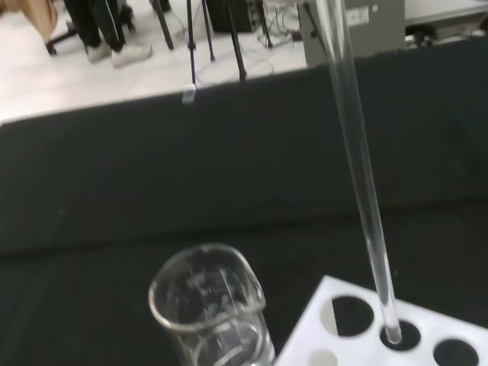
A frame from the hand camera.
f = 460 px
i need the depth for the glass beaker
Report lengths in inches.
13.8 inches.
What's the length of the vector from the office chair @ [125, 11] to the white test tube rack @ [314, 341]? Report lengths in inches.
136.8 inches.
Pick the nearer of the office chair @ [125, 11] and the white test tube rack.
The white test tube rack.
